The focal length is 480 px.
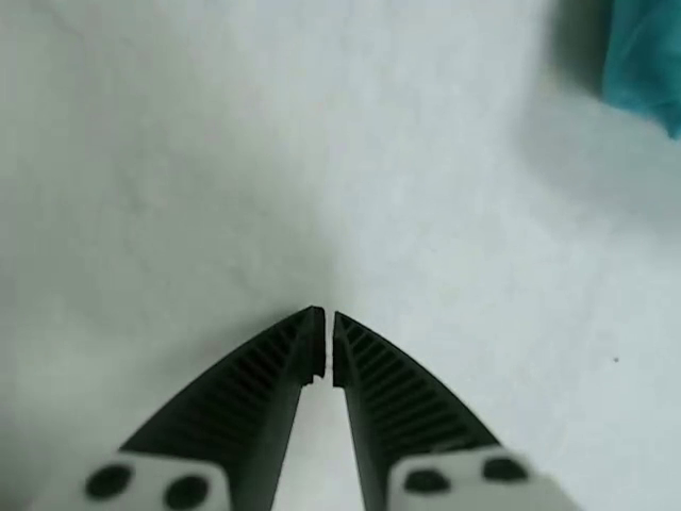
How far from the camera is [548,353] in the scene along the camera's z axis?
0.13 m

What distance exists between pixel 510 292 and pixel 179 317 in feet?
0.28

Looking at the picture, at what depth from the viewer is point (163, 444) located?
3.23 inches

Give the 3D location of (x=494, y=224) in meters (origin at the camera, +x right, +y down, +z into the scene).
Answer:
(0.038, -0.008, 0.126)

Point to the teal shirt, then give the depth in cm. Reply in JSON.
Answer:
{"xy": [644, 64], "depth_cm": 10.0}

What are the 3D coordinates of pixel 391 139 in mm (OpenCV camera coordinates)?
(10, -29, 121)

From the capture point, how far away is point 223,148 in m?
0.12

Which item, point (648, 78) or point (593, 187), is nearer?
point (648, 78)

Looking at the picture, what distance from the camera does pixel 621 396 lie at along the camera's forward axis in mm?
136

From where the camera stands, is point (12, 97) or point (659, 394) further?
point (659, 394)

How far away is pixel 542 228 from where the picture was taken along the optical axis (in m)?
0.13

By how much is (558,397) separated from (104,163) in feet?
0.44

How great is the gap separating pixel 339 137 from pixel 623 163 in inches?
2.94

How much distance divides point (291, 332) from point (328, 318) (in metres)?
0.01

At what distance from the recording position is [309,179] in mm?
120

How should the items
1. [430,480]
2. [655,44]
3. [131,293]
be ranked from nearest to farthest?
[430,480] → [655,44] → [131,293]

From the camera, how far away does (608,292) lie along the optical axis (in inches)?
5.16

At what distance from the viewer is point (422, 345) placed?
0.13 metres
